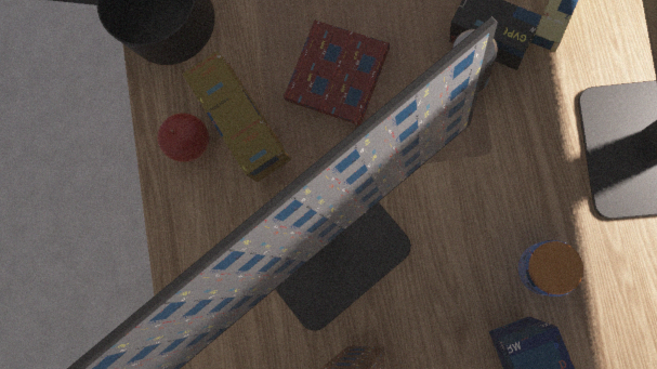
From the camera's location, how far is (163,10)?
3.553ft

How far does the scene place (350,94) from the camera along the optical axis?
0.980 m

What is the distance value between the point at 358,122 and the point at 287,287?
0.962 ft

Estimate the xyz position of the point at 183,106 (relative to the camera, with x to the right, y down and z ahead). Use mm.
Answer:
(-253, -137, 1050)

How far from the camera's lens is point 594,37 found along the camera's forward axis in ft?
3.107

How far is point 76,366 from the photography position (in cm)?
51.4

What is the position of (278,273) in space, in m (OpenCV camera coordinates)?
(-0.063, 0.115, 0.767)

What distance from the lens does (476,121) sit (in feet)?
3.142

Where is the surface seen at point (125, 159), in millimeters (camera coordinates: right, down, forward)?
(-584, -73, 1745)

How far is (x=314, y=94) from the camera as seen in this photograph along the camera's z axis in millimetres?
991

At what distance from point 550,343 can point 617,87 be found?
1.528 feet

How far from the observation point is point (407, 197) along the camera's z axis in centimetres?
95.7

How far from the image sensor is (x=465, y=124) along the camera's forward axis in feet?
2.670

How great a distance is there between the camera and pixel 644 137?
89.0cm
